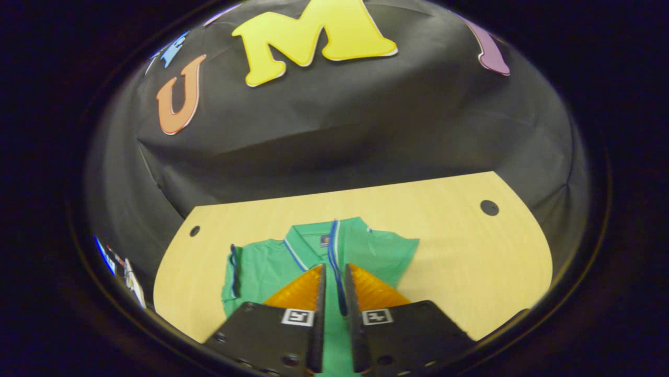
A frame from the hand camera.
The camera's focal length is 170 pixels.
[INFO] lens-to-spot at pixel (277,277) distance: 25.1 centimetres.
[INFO] measured depth of the blue-trimmed sleeve cuff at (337,261): 26.6 centimetres.
[INFO] the blue-trimmed sleeve cuff at (337,261) ↔ the green shirt at (381,248) distance: 8.2 centimetres.
